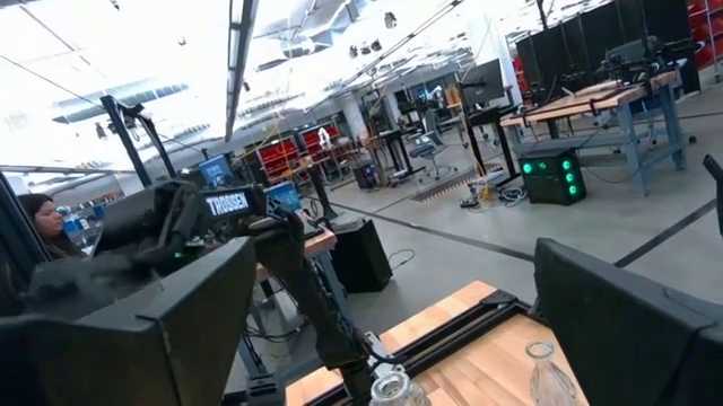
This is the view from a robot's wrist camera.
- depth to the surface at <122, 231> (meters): 0.31
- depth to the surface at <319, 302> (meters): 0.61
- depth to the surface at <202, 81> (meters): 4.13
